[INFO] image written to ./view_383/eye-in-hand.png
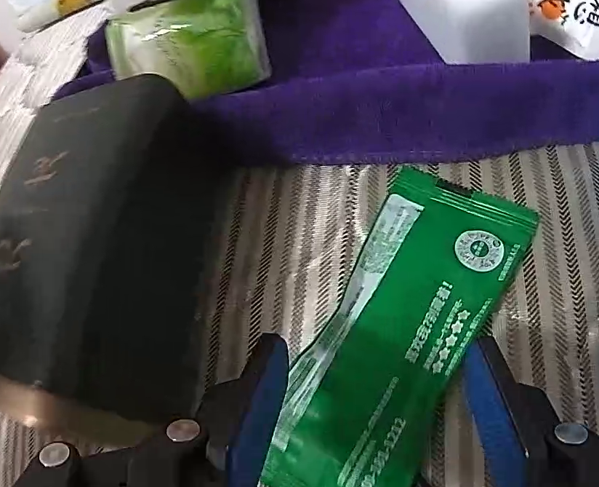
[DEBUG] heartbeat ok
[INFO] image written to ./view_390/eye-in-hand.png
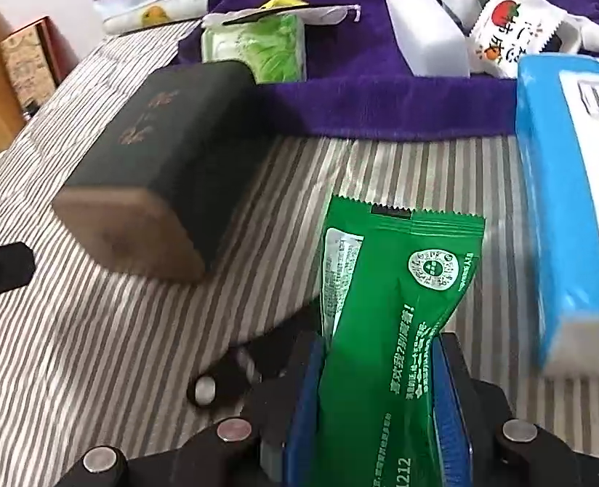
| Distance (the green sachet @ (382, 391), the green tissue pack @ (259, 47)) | 25.9 centimetres |
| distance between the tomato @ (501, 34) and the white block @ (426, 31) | 6.1 centimetres |
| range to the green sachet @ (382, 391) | 11.3 centimetres |
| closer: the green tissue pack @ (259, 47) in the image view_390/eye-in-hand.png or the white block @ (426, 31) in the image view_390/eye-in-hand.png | the white block |
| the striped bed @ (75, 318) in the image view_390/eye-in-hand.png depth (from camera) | 24.7 centimetres |
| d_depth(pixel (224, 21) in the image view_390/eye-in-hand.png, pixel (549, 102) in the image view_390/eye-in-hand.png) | 12.7 centimetres |
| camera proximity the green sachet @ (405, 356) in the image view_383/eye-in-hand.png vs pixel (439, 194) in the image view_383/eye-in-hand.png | the green sachet @ (405, 356) in the image view_383/eye-in-hand.png |
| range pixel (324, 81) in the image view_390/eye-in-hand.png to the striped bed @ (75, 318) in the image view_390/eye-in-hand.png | 20.7 centimetres |
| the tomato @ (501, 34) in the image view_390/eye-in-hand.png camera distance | 25.3 centimetres |
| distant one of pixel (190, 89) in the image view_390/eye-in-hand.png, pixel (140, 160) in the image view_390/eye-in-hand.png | pixel (190, 89) in the image view_390/eye-in-hand.png |
